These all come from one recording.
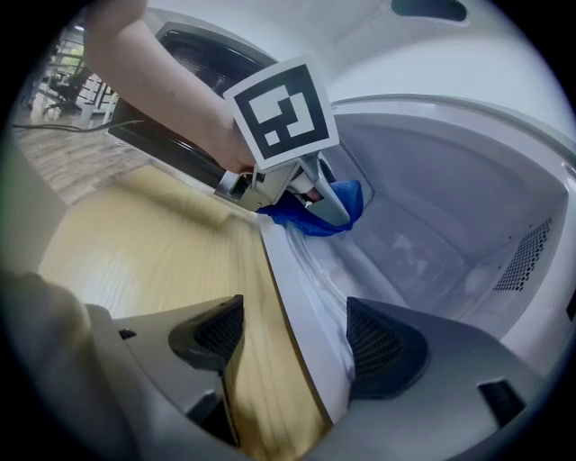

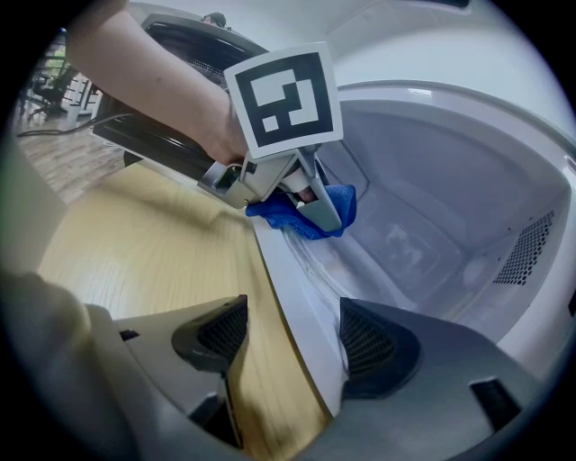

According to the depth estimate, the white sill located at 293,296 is 10.9 centimetres from the camera.
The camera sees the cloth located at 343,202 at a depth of 15.9 centimetres.
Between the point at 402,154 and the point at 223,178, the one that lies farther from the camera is the point at 402,154.
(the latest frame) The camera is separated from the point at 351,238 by 36.4 centimetres.
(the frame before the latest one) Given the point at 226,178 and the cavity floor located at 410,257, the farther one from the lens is the cavity floor located at 410,257.
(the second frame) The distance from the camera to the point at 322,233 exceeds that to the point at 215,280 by 7.0 centimetres.
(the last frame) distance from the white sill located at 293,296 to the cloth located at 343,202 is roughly 12.1 centimetres
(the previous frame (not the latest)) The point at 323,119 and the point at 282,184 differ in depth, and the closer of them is the point at 323,119.
